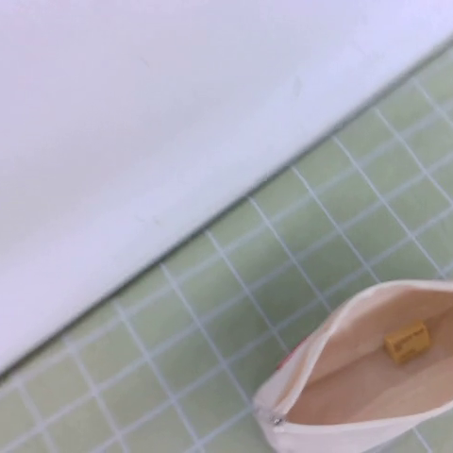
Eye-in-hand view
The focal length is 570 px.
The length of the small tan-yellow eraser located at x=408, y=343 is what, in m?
0.04 metres or so.

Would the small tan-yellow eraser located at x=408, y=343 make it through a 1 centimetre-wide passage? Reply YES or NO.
NO.

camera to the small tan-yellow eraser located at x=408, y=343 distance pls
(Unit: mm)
Approximately 471 millimetres.

